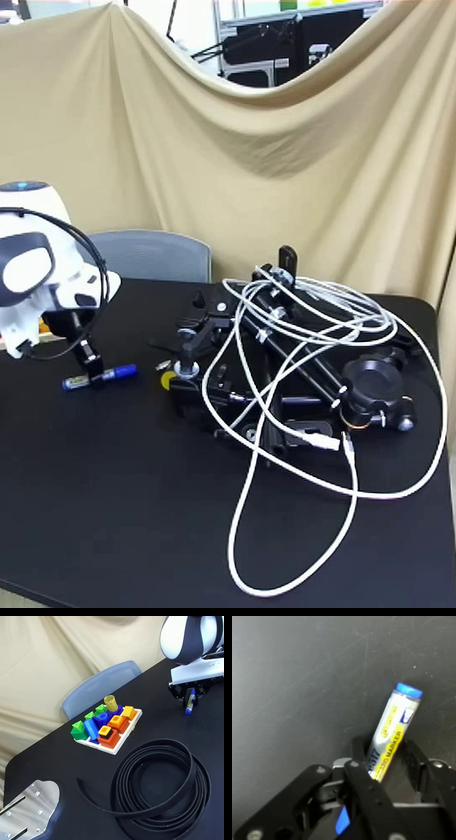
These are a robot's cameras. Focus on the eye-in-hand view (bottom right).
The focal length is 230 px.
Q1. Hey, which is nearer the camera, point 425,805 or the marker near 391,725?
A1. In the comparison between point 425,805 and the marker near 391,725, the closer to the camera is point 425,805.

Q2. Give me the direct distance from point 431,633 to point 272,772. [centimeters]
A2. Measured in 3D, the distance from point 431,633 to point 272,772 is 15.3 cm.

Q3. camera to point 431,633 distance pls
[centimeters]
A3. In camera coordinates, point 431,633 has a depth of 15.2 cm.

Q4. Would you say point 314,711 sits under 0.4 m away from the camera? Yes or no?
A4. yes

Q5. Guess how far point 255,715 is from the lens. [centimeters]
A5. Point 255,715 appears at a camera distance of 16.2 cm.

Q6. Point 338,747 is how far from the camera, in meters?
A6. From the viewpoint of this photo, point 338,747 is 0.176 m away.

